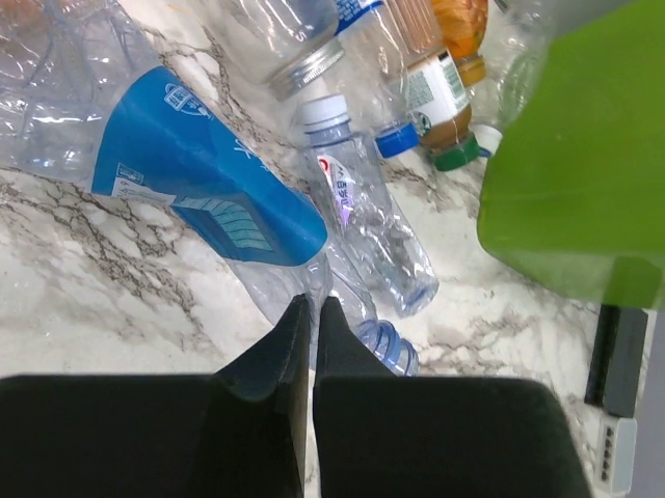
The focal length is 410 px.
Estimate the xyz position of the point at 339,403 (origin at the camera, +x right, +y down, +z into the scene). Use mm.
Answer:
(0, 13, 34)

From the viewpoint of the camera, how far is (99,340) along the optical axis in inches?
8.96

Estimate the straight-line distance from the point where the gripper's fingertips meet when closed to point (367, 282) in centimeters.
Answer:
18.0

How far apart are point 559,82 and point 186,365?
41.0cm

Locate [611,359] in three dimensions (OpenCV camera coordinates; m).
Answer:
(0.372, 0.142, 0.544)

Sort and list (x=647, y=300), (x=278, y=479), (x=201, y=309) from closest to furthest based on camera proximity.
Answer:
(x=278, y=479) < (x=201, y=309) < (x=647, y=300)

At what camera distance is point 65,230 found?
218 mm

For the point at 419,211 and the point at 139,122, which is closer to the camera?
the point at 139,122

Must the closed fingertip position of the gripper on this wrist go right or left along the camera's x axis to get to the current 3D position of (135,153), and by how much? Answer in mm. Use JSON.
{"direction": "left", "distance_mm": 76}

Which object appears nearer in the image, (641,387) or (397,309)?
(397,309)

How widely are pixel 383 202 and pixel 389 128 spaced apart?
5.4 centimetres

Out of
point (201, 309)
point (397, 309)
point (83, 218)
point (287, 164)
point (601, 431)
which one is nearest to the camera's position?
point (83, 218)

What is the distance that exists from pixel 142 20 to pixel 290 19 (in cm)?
8.7

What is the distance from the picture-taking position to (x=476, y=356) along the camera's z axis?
0.42 m

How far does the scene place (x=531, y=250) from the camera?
380 mm

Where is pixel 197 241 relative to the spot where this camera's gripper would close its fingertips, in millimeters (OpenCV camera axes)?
(-81, -27, 109)

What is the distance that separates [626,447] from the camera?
0.58 meters

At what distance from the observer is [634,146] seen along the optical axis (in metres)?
0.31

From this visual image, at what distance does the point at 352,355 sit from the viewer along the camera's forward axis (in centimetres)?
9.0

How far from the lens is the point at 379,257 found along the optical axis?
1.037ft

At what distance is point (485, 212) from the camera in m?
0.41

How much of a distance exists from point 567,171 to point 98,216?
35.6 centimetres

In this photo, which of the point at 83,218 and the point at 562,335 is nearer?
the point at 83,218

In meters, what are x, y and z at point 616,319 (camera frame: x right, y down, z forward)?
(0.387, 0.090, 0.556)

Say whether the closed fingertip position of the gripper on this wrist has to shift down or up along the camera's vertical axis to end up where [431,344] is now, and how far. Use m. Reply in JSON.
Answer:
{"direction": "down", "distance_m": 0.066}

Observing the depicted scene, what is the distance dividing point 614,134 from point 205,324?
13.54 inches

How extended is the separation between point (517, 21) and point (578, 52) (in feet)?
0.23
